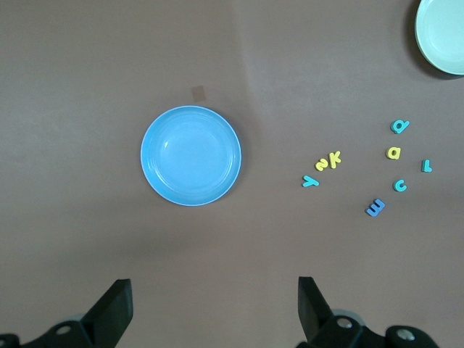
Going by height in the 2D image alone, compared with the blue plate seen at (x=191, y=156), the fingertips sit lower.
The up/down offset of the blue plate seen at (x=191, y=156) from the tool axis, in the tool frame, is 6.7 cm up.
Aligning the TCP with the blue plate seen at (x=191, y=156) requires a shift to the left.
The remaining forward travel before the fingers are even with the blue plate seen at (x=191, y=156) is 41.5 cm.
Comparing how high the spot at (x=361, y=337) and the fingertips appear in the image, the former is lower.
